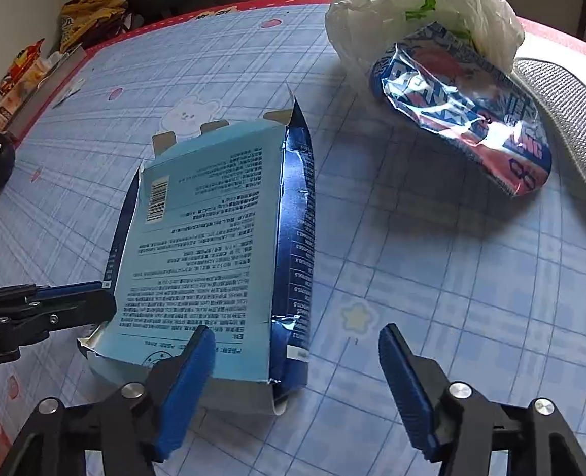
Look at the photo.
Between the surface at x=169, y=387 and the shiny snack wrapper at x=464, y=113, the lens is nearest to the surface at x=169, y=387.
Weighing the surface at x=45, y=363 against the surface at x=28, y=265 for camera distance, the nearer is the surface at x=45, y=363.
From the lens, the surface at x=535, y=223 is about 13.7 centimetres away.
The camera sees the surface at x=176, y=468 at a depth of 12.8 centimetres.
